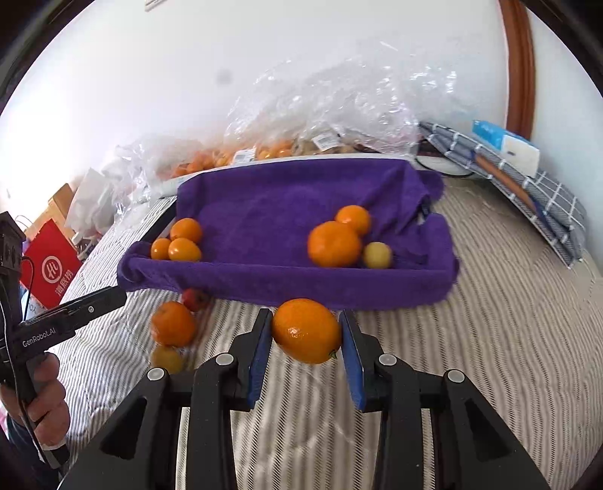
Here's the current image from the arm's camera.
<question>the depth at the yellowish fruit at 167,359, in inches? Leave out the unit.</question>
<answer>5.5</answer>
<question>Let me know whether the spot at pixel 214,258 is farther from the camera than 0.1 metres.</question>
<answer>yes</answer>
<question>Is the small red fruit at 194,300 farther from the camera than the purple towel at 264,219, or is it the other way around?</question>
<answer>purple towel</answer>
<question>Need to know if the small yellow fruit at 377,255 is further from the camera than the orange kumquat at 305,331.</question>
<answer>yes</answer>
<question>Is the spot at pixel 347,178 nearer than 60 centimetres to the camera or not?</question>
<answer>yes</answer>
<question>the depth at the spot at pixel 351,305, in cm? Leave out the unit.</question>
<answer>16.8</answer>
